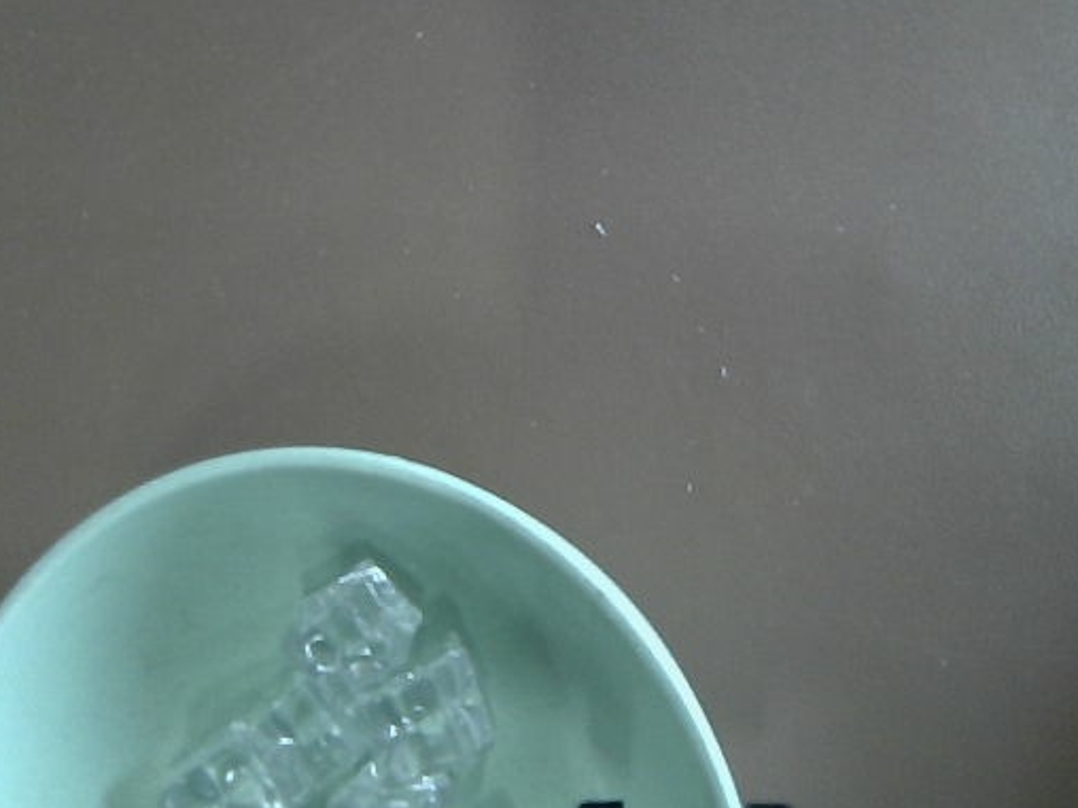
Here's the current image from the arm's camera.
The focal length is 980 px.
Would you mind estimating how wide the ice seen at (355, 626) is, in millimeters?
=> 23
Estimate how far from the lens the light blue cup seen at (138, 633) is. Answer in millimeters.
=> 191
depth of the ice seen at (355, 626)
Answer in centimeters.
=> 19.4
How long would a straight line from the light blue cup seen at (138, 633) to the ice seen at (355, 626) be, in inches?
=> 1.6
